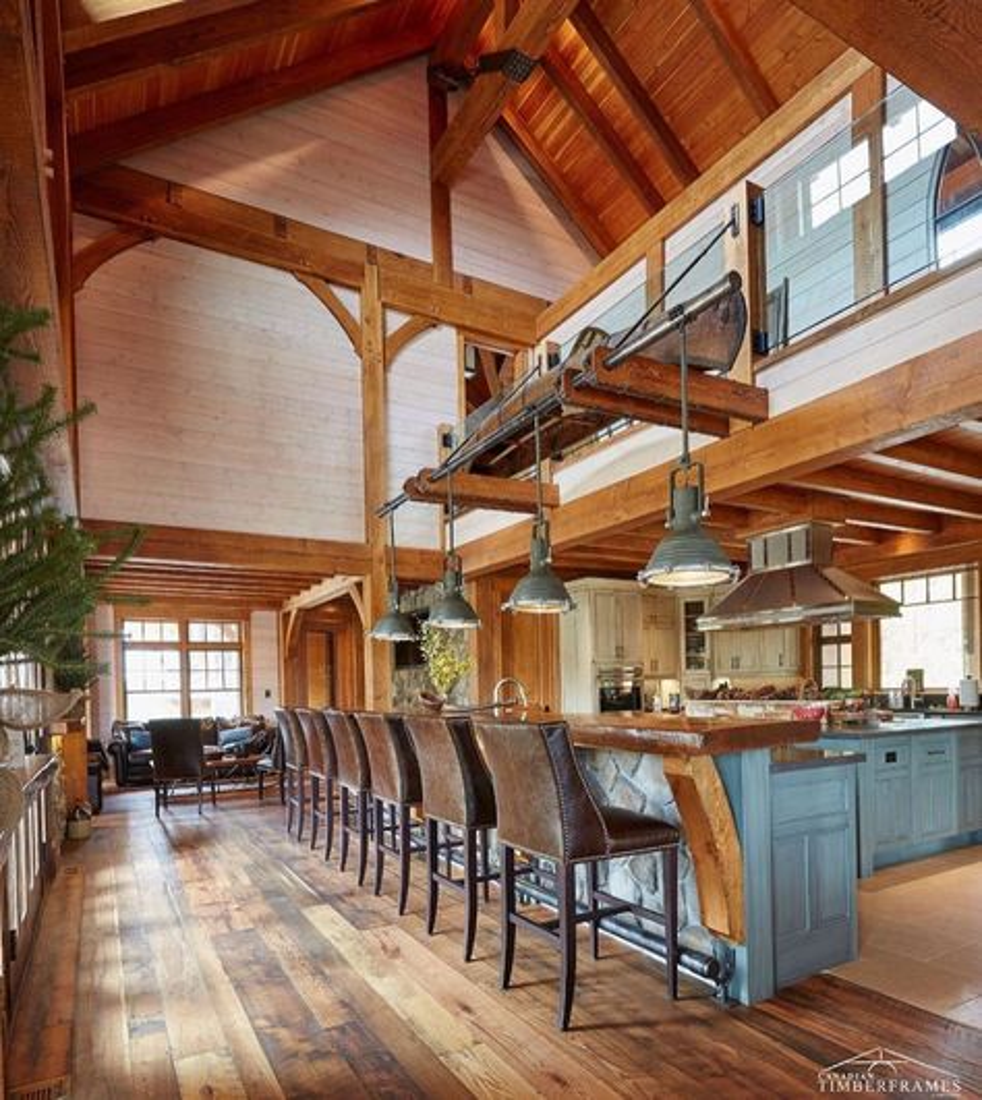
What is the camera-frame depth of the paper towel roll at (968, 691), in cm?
629.7
